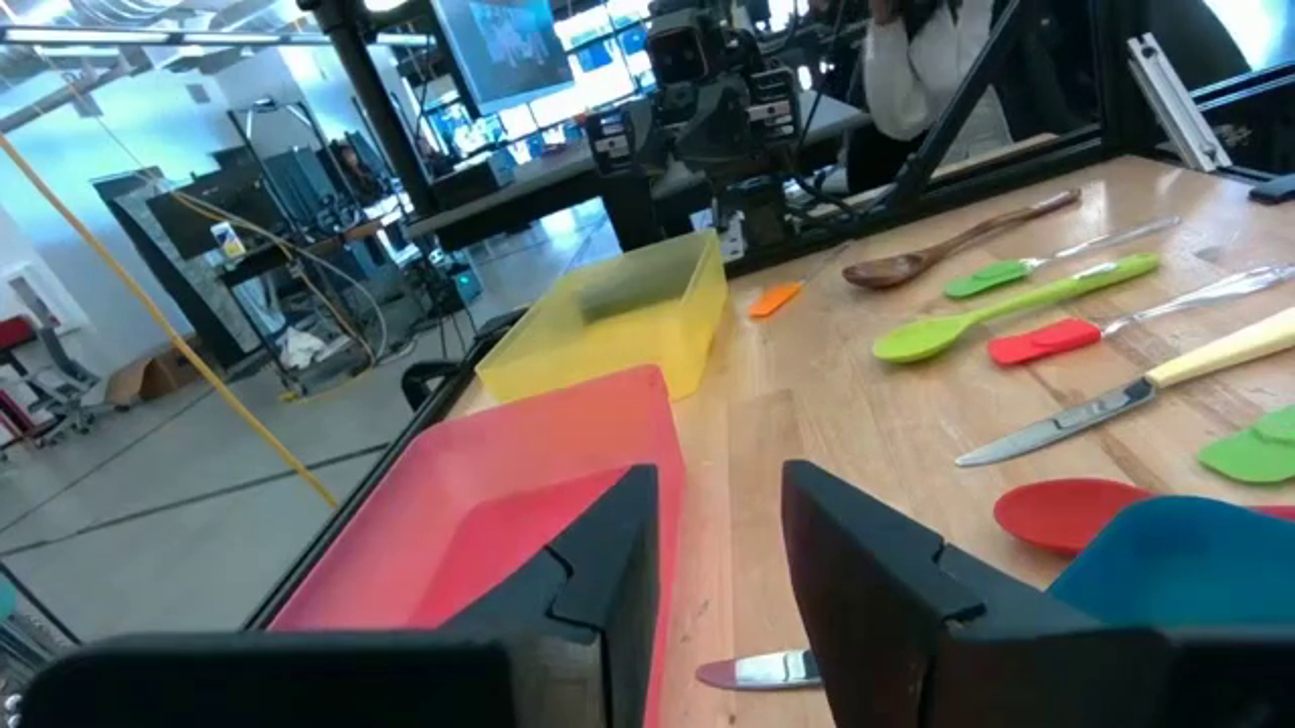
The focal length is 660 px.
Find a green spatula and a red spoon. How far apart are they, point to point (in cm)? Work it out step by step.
Green spatula: pixel (923, 336), depth ≈ 45.2 cm
Red spoon: pixel (1055, 512), depth ≈ 27.3 cm
Difference in the image plane ≈ 8.5 cm
Depth difference = 45.2 − 27.3 = 17.9 cm
Distance = √(difference in the image plane² + depth difference²) = √(8.5² + 17.9²) = 19.8 cm
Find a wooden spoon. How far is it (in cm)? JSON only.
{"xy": [887, 271], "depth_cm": 56.4}
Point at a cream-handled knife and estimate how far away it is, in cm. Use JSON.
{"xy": [1261, 340], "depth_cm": 32.9}
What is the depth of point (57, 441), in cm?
516.4
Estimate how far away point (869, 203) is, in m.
0.729
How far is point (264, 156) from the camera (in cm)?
461.2
